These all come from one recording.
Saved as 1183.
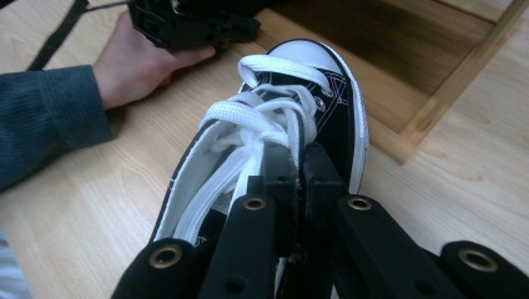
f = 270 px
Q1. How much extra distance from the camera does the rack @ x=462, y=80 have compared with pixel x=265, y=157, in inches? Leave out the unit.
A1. 6.9

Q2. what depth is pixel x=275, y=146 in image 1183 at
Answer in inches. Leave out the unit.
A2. 4.4

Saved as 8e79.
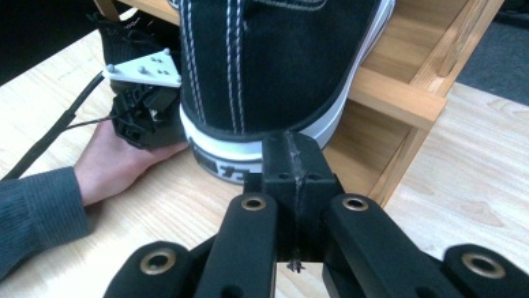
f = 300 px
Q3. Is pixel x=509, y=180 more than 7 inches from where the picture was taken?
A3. Yep

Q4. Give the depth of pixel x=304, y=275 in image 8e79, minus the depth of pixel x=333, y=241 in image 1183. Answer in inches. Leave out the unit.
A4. 8.4

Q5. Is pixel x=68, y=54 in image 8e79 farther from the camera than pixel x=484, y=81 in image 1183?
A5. Yep

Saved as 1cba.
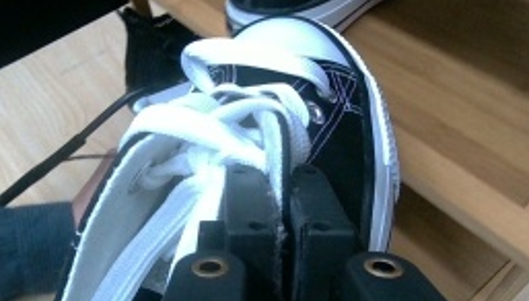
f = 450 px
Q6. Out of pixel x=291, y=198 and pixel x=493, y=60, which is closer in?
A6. pixel x=291, y=198

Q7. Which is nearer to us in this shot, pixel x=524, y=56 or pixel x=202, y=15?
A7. pixel x=524, y=56

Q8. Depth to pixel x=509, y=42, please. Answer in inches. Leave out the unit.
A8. 11.2

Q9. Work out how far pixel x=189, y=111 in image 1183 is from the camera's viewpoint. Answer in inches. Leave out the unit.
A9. 12.3

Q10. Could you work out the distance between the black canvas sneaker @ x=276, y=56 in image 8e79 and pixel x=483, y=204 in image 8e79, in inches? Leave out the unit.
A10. 12.7

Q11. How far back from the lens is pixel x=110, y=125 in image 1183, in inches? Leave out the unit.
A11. 12.6

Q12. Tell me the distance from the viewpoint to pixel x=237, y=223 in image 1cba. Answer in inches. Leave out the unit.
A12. 3.3

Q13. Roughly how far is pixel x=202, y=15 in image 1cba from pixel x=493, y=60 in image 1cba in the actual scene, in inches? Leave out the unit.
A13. 7.4

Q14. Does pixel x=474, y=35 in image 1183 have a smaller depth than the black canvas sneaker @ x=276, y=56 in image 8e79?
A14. Nope

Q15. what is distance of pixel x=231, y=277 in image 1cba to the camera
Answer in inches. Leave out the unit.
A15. 2.7

